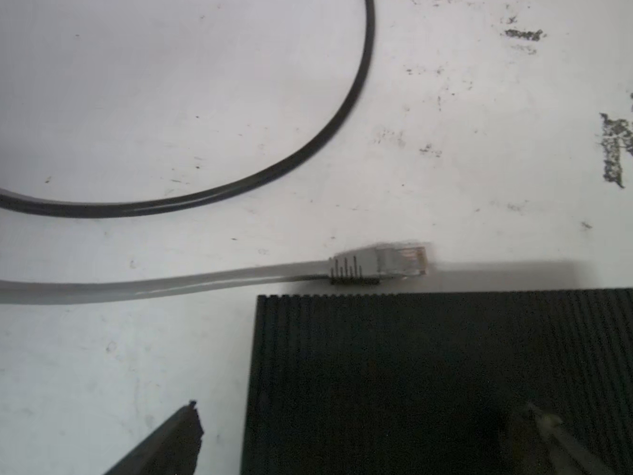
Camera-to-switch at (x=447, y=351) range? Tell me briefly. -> 0.104 m from the camera.
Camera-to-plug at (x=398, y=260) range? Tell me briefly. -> 0.137 m from the camera.
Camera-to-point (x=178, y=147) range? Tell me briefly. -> 0.183 m from the camera.
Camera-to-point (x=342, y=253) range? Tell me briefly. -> 0.150 m from the camera.
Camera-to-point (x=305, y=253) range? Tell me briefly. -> 0.152 m from the camera.
